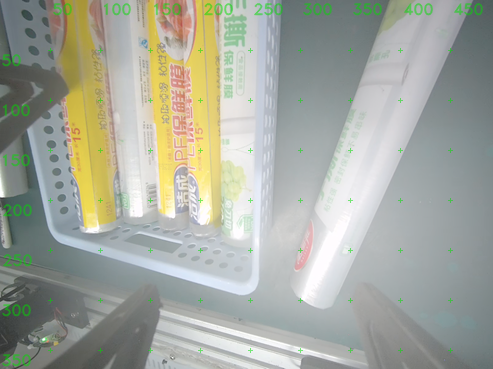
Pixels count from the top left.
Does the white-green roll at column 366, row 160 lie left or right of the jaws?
right
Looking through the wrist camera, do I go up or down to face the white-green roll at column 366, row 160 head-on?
up
